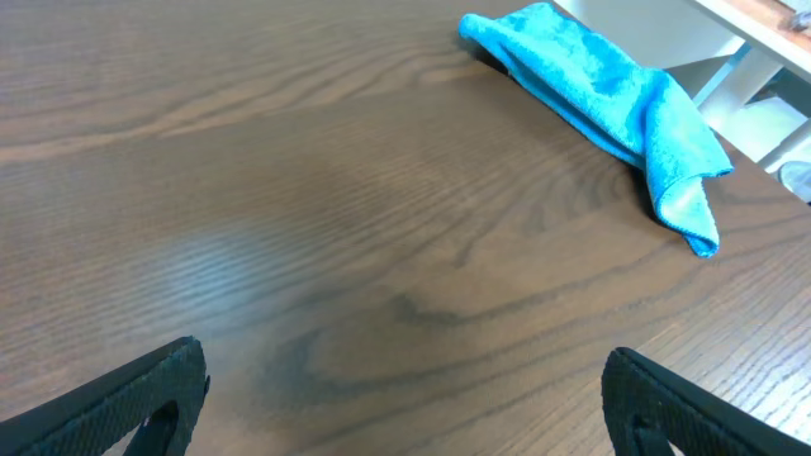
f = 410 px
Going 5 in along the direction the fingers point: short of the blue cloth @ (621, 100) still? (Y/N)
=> Y
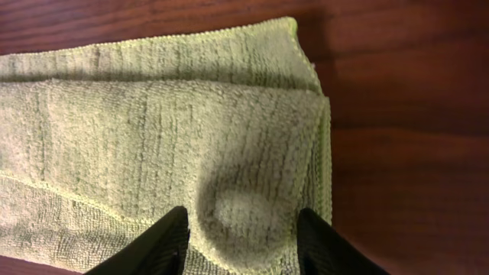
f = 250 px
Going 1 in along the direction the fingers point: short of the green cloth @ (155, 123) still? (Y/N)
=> Y
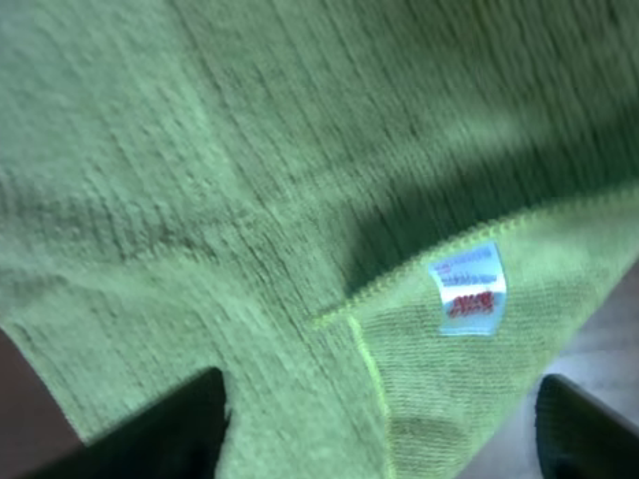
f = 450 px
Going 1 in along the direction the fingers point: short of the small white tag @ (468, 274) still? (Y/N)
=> Y
